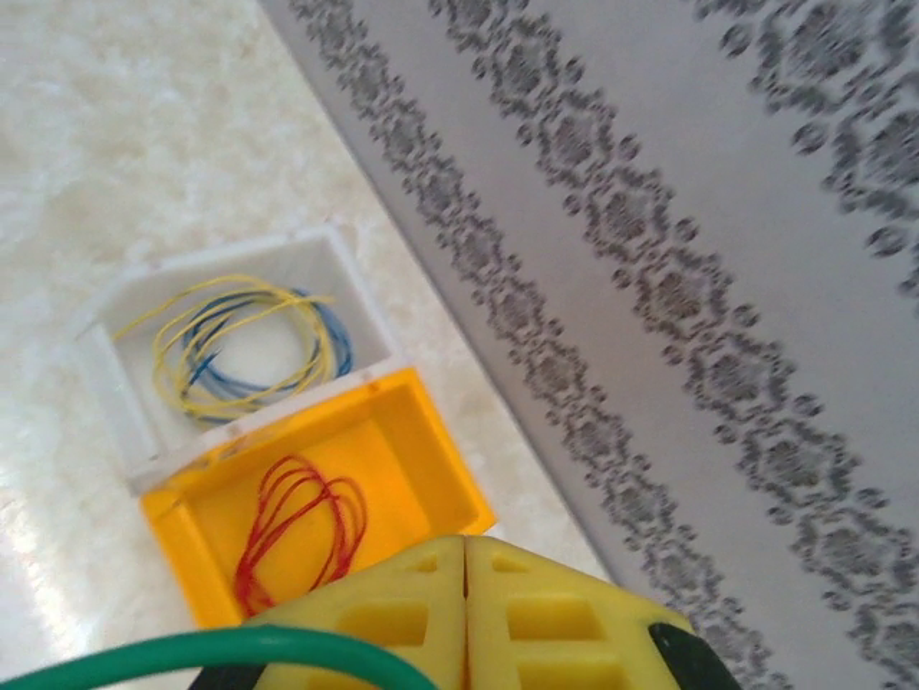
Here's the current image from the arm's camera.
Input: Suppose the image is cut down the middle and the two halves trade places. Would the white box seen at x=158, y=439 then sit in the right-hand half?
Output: yes
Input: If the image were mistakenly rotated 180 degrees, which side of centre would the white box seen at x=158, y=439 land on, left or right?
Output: right
